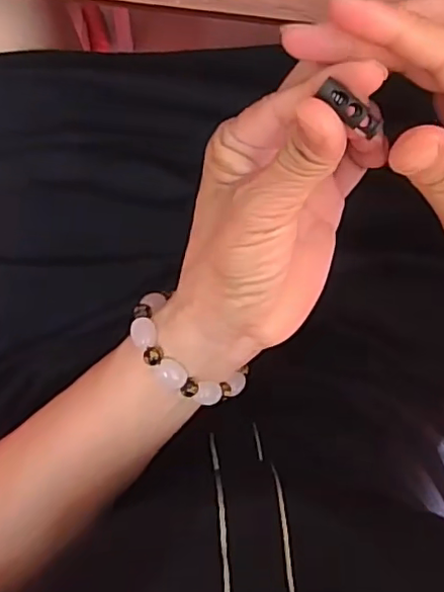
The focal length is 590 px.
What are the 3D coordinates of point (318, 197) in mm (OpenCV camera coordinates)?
(44, -45, 261)

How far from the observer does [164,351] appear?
0.260 metres

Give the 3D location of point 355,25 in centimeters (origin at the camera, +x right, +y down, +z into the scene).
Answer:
(4.5, -9.2, 18.6)

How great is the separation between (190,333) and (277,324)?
37mm

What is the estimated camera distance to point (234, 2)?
270 millimetres

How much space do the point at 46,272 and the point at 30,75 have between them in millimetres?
121

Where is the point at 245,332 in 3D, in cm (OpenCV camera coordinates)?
(1.1, 1.4, 25.1)

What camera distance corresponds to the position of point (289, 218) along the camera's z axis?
21.8 cm

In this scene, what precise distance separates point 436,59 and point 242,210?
0.088 m

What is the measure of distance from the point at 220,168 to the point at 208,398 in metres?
0.103

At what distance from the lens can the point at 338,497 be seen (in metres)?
0.271

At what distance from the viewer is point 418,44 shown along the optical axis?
185 millimetres

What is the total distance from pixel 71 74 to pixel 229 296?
205 mm

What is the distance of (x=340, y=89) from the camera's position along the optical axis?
0.609 ft

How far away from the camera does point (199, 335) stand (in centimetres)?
25.2

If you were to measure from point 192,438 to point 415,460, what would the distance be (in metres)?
0.148

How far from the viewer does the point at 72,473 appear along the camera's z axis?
0.290 m

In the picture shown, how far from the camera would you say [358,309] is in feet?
1.330
